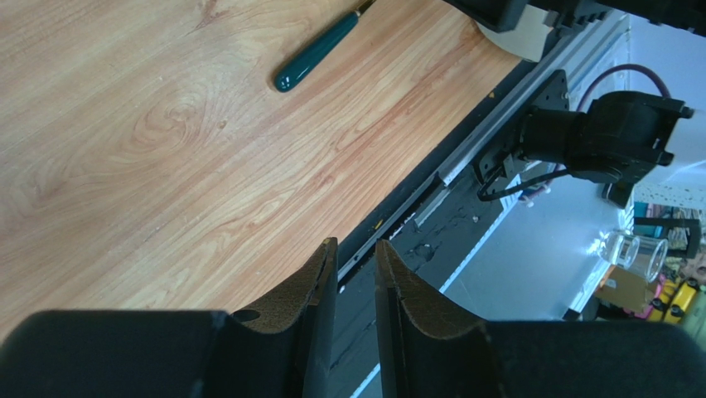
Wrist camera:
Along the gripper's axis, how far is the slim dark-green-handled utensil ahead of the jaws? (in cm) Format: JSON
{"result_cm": 15.8}
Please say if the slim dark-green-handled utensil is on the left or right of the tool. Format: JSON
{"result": "left"}
